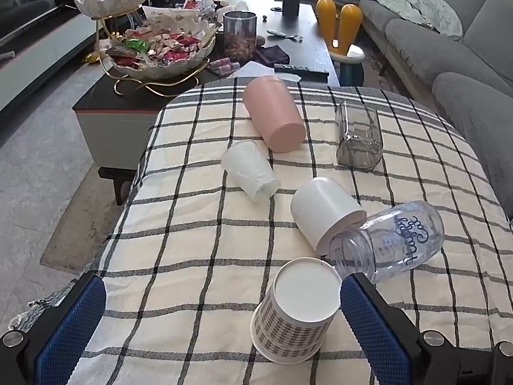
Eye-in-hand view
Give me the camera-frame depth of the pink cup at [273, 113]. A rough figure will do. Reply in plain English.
396 mm or so.

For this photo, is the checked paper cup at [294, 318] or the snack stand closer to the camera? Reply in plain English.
The checked paper cup is closest.

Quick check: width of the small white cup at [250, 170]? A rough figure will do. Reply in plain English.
roughly 46 mm

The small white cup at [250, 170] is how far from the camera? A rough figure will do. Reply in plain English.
Maybe 346 mm.

